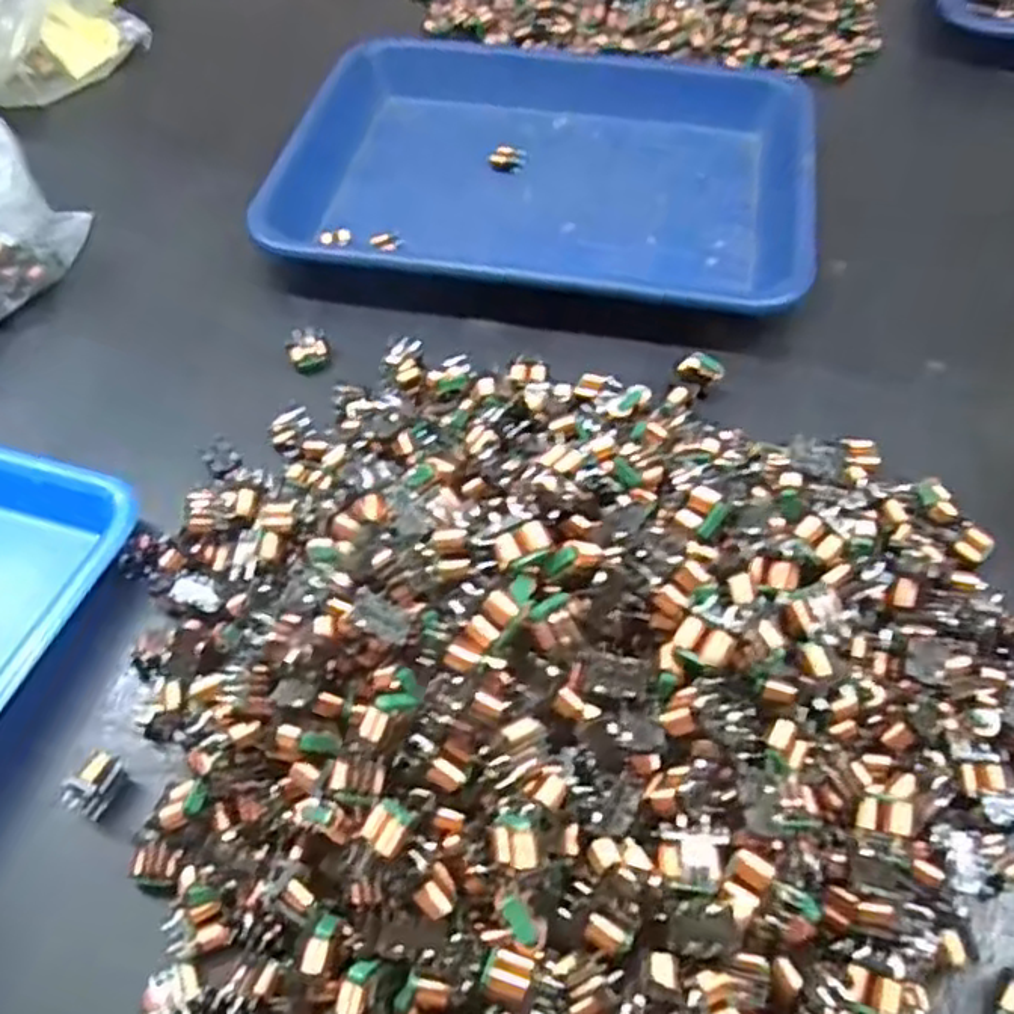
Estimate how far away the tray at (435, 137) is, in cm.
60.6
